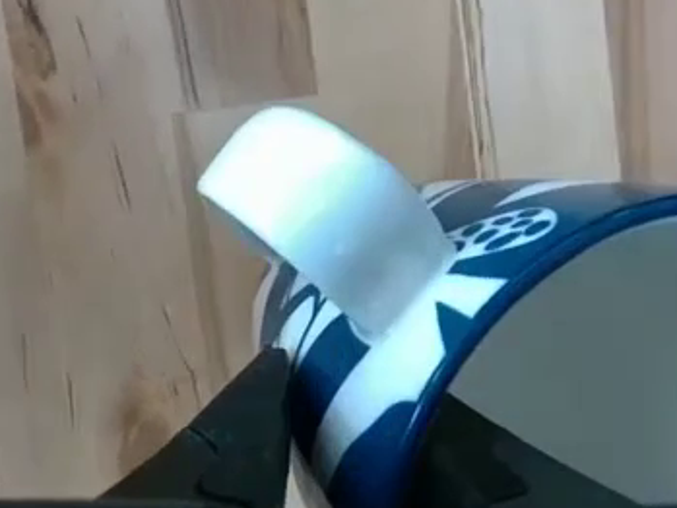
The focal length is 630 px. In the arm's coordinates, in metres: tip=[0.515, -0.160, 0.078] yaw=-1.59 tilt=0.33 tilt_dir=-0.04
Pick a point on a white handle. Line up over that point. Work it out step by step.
White handle: at (319, 206)
Going straight down, the gripper lands at: (334, 378)
Error right in the image ≈ -0.004 m
Error up in the image ≈ 0.028 m
Image right, in the arm's axes = (cos(yaw), sin(yaw)) = (cos(-1.59), sin(-1.59)) = (-0.019, -1.000)
Image up, in the arm's axes = (-sin(yaw), cos(yaw)) = (1.000, -0.019)
Move = error right × image right + error up × image up = -0.004 × (-0.019, -1.000) + 0.028 × (1.000, -0.019) = (0.028, 0.003) m
Target = tip + move = (0.515, -0.160) + (0.028, 0.003) = (0.543, -0.157) m
Length of the move = √(0.028² + 0.003²) = 0.028 m
Lined up before moving (within 0.02 m)? 0.028 ≥ 0.02, so no
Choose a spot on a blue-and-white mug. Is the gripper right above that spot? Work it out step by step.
Blue-and-white mug: at (621, 361)
Going straight down, the gripper lands at: (334, 378)
Error right in the image ≈ 0.058 m
Error up in the image ≈ 0.000 m
Image right, in the arm's axes = (cos(yaw), sin(yaw)) = (cos(-1.59), sin(-1.59)) = (-0.019, -1.000)
Image up, in the arm's axes = (-sin(yaw), cos(yaw)) = (1.000, -0.019)
Move = error right × image right + error up × image up = 0.058 × (-0.019, -1.000) + 0.000 × (1.000, -0.019) = (-0.001, -0.058) m
Target = tip + move = (0.515, -0.160) + (-0.001, -0.058) = (0.514, -0.218) m
Length of the move = √((-0.001)² + (-0.058)²) = 0.058 m
Lined up (within 0.02 m)? 0.058 ≥ 0.02, so no
